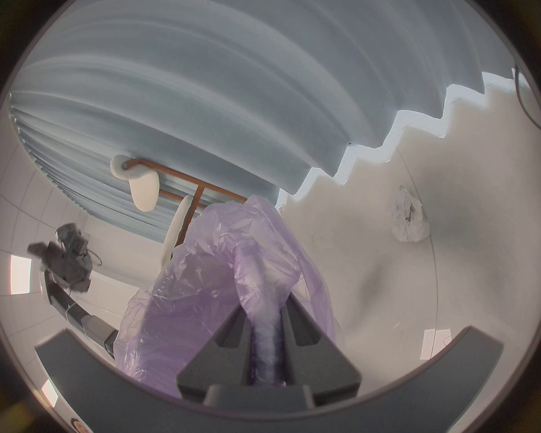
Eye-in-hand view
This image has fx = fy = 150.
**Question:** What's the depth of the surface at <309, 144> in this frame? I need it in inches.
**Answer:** approximately 15.3 inches

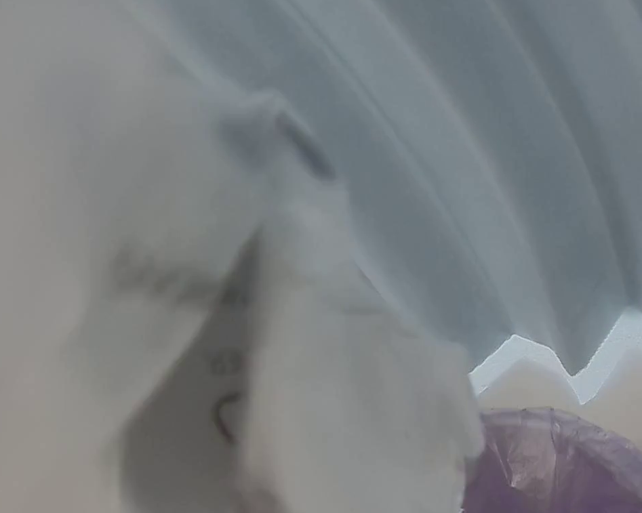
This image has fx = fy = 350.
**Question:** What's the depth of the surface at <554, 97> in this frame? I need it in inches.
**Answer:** approximately 12.6 inches

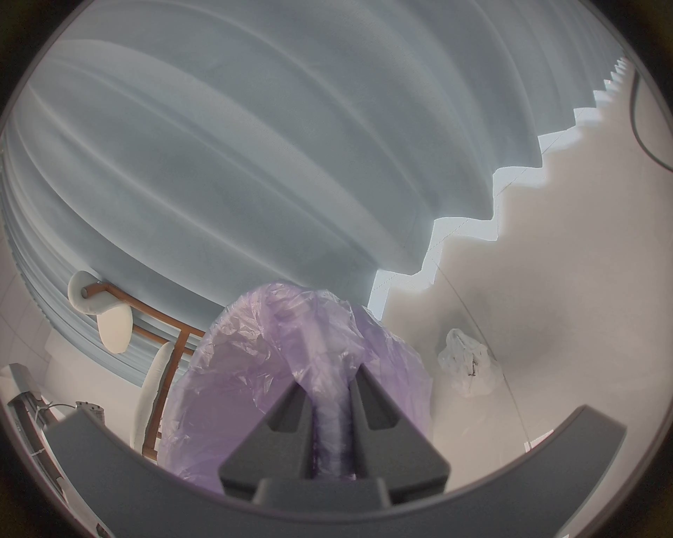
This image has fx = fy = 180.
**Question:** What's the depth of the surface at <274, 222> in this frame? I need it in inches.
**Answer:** approximately 12.8 inches

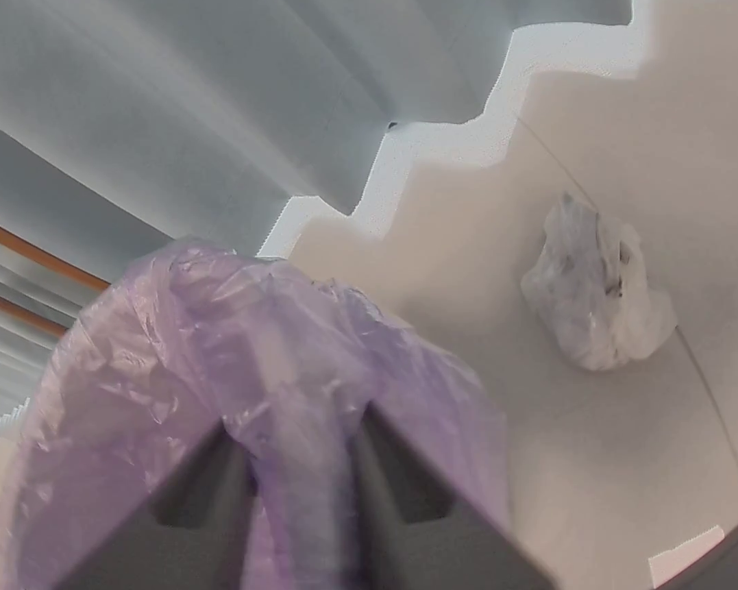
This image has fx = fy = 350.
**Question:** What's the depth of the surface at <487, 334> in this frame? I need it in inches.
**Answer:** approximately 11.9 inches

